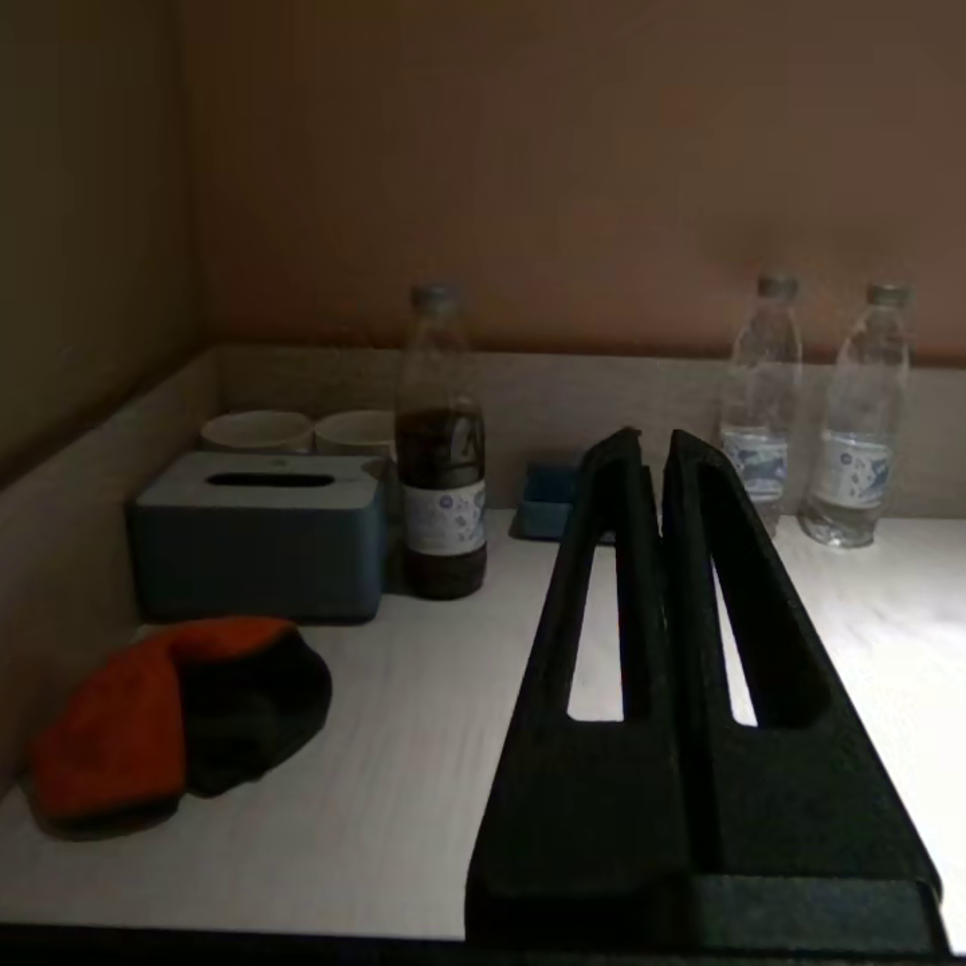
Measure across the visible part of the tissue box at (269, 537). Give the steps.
True size ≈ 16.5 cm
Endpoints: (130, 537), (385, 537)
Apparent size = 385 - 130 = 255 px
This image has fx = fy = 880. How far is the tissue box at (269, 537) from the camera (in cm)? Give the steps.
Distance from the camera = focal length * true size / apparent size = 880 * 16.5 / 255 = 56.9 cm
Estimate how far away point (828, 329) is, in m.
0.785
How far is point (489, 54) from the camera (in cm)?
67.6
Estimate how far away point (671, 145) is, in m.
0.714
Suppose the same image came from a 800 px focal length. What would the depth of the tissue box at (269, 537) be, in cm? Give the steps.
Distance from the camera = focal length * true size / apparent size = 800 * 16.5 / 255 = 51.8 cm
